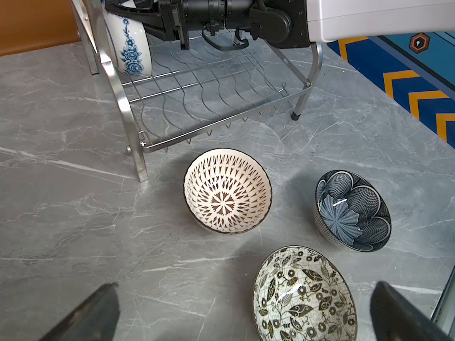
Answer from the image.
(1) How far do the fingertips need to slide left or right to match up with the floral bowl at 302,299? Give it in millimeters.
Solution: 68 mm to the right.
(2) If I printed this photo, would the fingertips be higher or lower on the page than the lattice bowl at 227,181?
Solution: Lower.
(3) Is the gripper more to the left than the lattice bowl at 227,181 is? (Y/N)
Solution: N.
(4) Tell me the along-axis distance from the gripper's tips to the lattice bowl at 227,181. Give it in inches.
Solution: 10.1 in.
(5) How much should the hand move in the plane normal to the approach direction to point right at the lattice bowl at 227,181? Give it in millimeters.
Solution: 28 mm to the left and 122 mm down.
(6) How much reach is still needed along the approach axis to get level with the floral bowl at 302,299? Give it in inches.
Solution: 5.7 in.
